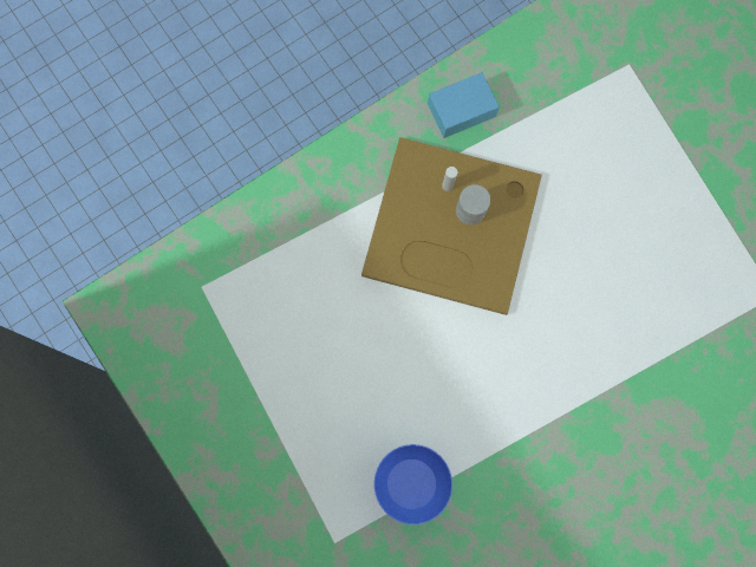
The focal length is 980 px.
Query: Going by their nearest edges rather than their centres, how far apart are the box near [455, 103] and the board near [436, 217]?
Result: 1.7 centimetres
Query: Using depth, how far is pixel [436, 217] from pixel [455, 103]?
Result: 14.2 centimetres
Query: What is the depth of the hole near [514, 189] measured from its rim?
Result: 0.6 centimetres
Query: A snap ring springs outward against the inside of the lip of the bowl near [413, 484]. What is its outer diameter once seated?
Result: 8.5 centimetres
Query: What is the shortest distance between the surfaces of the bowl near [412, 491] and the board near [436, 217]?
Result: 17.9 centimetres
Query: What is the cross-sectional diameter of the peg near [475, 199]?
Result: 3.6 centimetres
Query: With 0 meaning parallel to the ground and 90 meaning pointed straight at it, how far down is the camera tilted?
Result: 79°
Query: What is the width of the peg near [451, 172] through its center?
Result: 1.4 centimetres
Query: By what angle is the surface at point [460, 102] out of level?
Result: 0°
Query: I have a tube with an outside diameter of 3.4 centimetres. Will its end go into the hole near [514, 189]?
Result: No
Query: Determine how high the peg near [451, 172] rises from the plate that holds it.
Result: 5.4 centimetres
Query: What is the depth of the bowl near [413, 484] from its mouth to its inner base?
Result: 3.3 centimetres
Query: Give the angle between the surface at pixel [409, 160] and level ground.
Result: 0°
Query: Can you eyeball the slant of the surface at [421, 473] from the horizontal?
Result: 0°
